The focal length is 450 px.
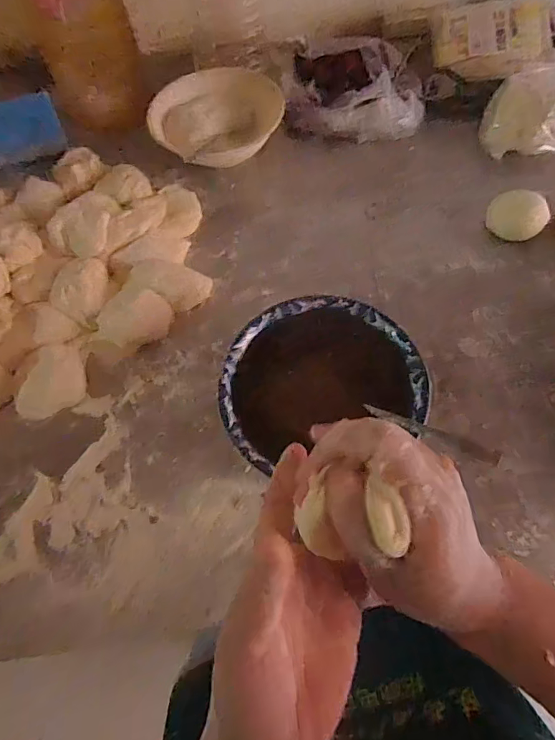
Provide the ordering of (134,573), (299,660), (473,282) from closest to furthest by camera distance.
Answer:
(299,660) → (134,573) → (473,282)

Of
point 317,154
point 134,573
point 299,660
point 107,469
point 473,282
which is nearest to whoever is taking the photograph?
point 299,660

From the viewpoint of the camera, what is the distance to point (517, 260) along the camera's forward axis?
49.6 cm

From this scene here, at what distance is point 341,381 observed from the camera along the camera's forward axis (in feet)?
1.32

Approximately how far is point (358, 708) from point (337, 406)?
39.1 centimetres

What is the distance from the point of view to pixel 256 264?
513 mm

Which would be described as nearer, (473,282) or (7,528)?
(7,528)

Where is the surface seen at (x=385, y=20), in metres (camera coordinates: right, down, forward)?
(0.171, -0.554, 0.696)

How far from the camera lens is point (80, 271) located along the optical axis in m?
0.48

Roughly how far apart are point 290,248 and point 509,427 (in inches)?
11.61

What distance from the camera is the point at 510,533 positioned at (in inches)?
14.74

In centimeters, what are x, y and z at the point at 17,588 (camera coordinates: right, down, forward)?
(-21.1, 17.7, 38.3)

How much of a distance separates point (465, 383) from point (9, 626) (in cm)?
44.2

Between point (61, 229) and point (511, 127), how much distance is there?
54.9cm

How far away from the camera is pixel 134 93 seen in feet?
1.98

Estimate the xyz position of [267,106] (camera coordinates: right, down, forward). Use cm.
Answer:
(-1.2, -34.0, 57.5)

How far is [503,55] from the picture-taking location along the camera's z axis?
580mm

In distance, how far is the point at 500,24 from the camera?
60.2cm

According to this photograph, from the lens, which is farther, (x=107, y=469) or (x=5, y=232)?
(x=5, y=232)

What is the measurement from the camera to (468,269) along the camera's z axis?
490mm

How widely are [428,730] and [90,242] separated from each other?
615 mm

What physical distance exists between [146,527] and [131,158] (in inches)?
19.70

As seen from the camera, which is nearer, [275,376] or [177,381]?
[275,376]
